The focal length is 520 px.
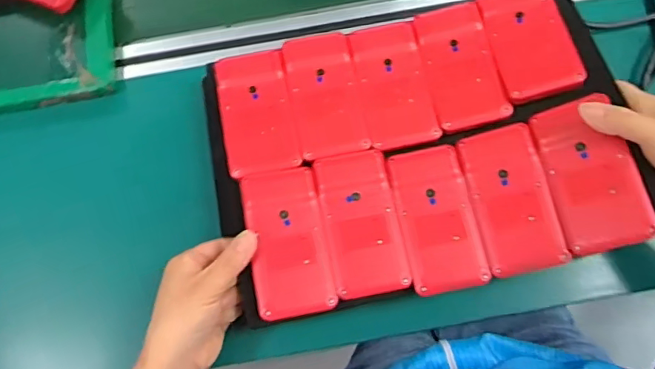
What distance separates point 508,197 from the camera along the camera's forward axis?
0.429m

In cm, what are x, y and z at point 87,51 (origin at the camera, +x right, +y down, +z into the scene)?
(-24.8, -13.7, 53.8)

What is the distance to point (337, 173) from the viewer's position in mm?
447

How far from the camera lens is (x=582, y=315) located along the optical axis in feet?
3.375

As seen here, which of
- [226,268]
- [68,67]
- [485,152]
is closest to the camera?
[226,268]

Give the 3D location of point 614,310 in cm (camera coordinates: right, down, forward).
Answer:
(54.0, 23.8, 98.1)

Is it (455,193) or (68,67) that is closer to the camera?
(455,193)

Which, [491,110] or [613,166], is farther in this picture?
[491,110]

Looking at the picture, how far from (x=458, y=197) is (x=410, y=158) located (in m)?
0.052

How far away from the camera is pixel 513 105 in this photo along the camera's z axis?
1.482 feet

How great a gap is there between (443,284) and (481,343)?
0.341 feet

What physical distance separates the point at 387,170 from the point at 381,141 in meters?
0.028

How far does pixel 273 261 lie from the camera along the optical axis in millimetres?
418

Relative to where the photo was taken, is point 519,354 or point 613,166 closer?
point 613,166

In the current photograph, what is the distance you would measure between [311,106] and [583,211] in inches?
9.51

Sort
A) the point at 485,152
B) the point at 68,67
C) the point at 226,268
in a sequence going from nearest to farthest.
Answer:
the point at 226,268 → the point at 485,152 → the point at 68,67

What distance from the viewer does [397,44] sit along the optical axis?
19.01 inches

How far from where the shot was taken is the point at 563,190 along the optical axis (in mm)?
416

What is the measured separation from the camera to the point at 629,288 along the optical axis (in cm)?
48.2

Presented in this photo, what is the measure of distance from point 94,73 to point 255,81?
0.181 m

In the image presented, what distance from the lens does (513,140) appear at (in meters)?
0.438

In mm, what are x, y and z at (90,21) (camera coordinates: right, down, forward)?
(-249, -172, 549)

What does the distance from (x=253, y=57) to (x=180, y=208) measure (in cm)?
20.7
